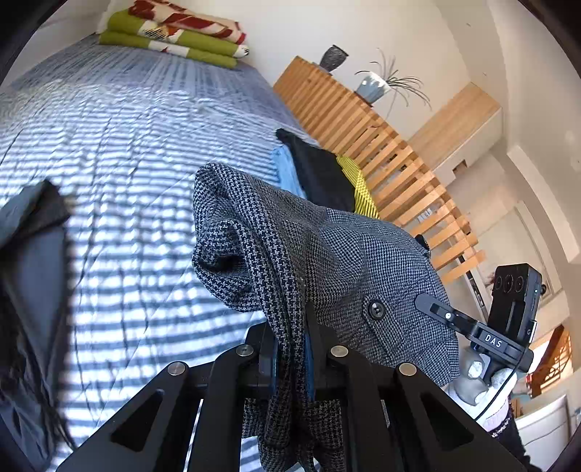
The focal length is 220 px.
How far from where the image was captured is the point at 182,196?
0.362m

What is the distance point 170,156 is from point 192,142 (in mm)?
83

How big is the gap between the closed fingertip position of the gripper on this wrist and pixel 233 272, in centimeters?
4.0

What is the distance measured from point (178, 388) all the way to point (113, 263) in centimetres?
27.3

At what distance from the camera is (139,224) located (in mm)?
286

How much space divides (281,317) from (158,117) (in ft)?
1.965

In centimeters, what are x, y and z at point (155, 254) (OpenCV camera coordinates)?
(-19.8, 1.6, 28.0)

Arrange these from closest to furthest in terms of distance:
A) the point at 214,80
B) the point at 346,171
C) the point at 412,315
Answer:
the point at 412,315
the point at 346,171
the point at 214,80

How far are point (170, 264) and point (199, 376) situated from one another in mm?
263

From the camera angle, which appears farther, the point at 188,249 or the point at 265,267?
the point at 188,249

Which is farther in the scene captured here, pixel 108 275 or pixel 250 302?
pixel 108 275

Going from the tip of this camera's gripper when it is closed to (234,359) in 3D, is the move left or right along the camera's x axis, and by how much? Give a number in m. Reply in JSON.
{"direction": "left", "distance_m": 0.022}

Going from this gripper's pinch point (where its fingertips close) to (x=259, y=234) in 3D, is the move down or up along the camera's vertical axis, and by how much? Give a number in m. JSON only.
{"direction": "up", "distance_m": 0.039}

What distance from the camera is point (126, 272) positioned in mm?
238

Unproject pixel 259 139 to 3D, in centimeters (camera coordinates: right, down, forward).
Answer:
(-10.1, -33.3, 64.3)

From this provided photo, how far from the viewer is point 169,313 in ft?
0.822

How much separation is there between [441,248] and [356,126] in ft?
1.867

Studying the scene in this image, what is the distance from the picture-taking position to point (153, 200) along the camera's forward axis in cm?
32.1

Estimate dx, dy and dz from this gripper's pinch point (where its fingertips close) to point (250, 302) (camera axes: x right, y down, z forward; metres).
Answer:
(-0.025, 0.001, 0.000)

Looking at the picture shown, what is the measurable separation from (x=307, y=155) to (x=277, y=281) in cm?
47.6

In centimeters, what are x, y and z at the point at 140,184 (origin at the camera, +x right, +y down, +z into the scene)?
(-27.0, -10.7, 31.8)

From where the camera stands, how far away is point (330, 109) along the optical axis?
34.40 inches

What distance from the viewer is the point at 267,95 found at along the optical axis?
3.373 ft

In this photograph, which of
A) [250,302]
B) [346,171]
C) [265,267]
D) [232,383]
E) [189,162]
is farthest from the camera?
[346,171]

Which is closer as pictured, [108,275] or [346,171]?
[108,275]

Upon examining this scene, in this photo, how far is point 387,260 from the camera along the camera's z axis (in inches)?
8.09

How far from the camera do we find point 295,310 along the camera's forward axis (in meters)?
0.098
